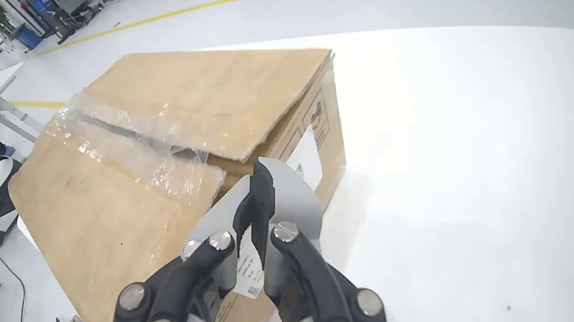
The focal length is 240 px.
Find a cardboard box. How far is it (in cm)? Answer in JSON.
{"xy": [101, 229], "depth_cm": 17.1}
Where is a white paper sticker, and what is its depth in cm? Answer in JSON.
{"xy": [303, 159], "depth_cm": 18.5}
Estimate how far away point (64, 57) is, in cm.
339.2
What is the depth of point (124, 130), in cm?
21.1
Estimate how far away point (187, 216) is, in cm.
14.4
